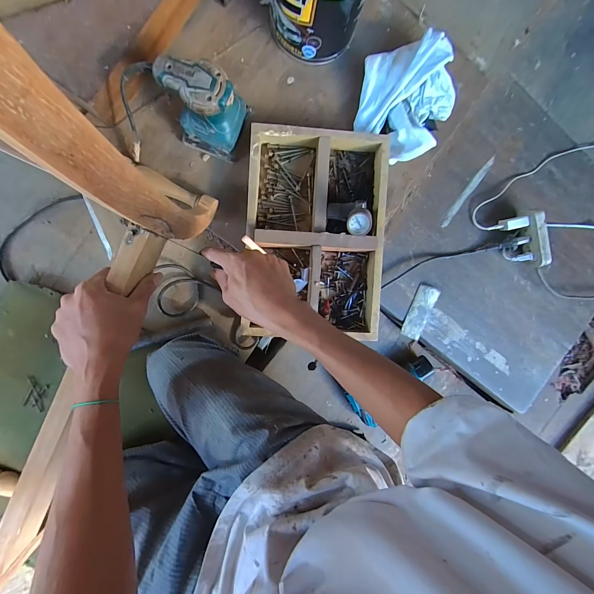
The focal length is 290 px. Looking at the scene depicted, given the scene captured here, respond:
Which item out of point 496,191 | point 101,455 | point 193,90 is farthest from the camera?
point 496,191

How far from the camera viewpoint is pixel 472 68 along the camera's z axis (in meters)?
0.604

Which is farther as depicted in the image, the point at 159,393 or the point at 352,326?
the point at 352,326

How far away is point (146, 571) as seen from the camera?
399 mm

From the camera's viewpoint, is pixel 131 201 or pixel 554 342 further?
pixel 554 342

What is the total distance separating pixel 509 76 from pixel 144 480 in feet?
3.494

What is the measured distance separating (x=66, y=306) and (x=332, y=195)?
17.80 inches

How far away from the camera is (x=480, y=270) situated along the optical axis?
0.643 m

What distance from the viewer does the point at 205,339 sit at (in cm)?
52.9

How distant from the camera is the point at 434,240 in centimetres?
62.6

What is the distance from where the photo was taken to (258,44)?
22.30 inches

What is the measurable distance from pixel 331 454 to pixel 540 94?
0.867 meters

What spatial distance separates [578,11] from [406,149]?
0.550m

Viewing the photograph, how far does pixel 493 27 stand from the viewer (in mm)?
606

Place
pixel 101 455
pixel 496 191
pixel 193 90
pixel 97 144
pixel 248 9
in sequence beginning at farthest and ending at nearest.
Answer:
pixel 496 191
pixel 248 9
pixel 193 90
pixel 101 455
pixel 97 144

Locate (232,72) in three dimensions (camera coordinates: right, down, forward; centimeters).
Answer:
(-12.5, -43.1, 56.0)

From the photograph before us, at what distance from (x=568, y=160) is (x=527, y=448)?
0.748 meters

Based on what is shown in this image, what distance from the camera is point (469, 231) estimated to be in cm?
63.6

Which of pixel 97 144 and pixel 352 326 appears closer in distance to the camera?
pixel 97 144

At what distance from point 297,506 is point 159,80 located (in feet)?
2.087

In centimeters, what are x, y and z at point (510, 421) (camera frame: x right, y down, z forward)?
(18.1, 10.5, 24.7)

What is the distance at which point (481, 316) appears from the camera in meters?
0.657

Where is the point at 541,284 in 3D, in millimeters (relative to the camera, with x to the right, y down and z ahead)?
(547, -27, 652)
